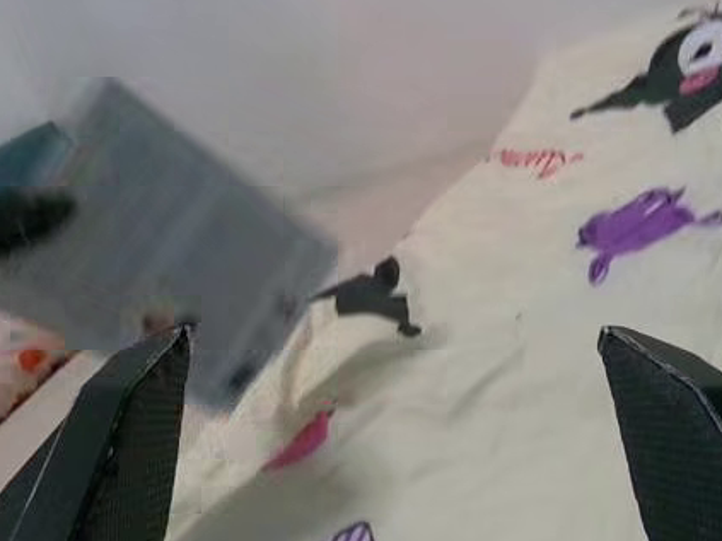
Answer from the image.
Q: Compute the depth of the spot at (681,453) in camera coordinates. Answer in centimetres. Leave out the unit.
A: 9
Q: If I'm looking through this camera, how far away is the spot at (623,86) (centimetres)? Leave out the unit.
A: 78
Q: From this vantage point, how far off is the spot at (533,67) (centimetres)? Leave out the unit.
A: 96
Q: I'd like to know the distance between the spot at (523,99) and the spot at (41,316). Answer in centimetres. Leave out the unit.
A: 79
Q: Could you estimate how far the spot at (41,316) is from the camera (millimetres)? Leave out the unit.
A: 385
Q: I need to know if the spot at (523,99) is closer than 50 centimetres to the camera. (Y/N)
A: N
